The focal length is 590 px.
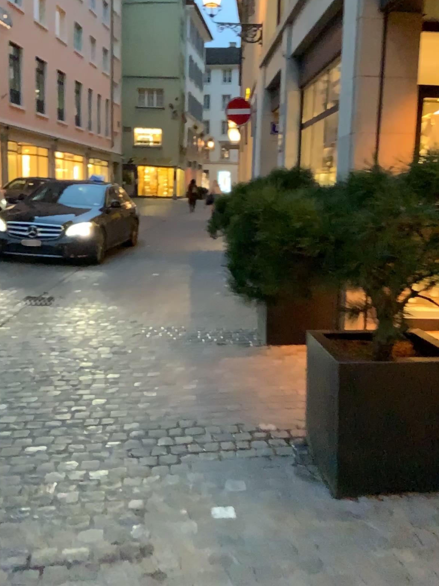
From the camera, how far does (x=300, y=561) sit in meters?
2.11

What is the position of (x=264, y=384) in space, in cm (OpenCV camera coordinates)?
(30, 61, 396)

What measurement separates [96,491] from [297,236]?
1377 mm

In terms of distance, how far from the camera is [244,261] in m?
2.66

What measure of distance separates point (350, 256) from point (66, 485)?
5.14 feet

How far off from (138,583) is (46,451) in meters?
1.14

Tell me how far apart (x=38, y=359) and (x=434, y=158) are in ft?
10.5

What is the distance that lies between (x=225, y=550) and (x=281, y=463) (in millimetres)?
760

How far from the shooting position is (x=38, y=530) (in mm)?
2285

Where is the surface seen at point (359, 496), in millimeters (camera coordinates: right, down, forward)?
(590, 858, 2526)

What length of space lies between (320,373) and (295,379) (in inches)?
55.6

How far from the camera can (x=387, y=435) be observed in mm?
2508

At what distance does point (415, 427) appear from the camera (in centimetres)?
251

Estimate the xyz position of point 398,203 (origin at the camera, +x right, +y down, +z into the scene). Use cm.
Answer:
(69, -34, 225)

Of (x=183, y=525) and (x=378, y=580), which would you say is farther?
(x=183, y=525)

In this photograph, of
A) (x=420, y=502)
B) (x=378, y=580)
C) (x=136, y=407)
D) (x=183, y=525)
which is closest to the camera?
(x=378, y=580)

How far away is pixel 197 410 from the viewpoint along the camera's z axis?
3520 mm

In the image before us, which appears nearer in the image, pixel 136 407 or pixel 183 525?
pixel 183 525

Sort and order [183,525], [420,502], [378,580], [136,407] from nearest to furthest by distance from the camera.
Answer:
[378,580]
[183,525]
[420,502]
[136,407]

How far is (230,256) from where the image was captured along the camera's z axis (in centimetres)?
275

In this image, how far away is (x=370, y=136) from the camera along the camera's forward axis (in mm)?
4752

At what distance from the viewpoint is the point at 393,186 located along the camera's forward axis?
7.73 feet
